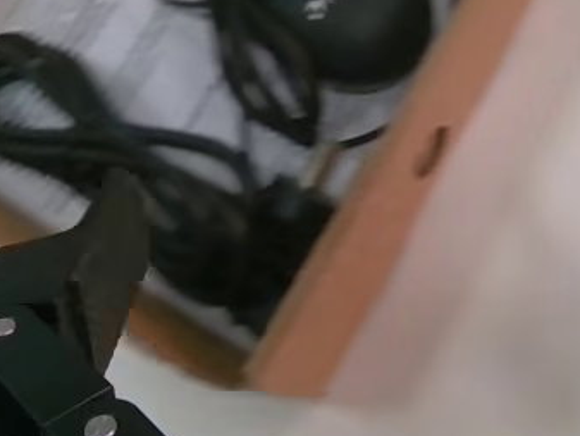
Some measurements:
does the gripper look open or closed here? can't tell, only part of it shows
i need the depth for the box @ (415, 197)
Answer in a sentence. The box @ (415, 197) is at a depth of 9.7 in.
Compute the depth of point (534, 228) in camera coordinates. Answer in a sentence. The distance from the camera to point (534, 228) is 9.5 in.
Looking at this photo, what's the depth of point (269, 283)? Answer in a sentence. The scene depth at point (269, 283) is 10.3 in.
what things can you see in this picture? a box, black cables, a rounded black object, part of a gripper
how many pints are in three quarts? there are 6 pints in three quarts.
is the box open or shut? open
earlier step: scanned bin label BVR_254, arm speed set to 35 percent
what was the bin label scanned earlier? the bin label scanned earlier was BVR_254.
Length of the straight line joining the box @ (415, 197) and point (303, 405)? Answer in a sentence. The straight-line distance between the box @ (415, 197) and point (303, 405) is 3.1 in.
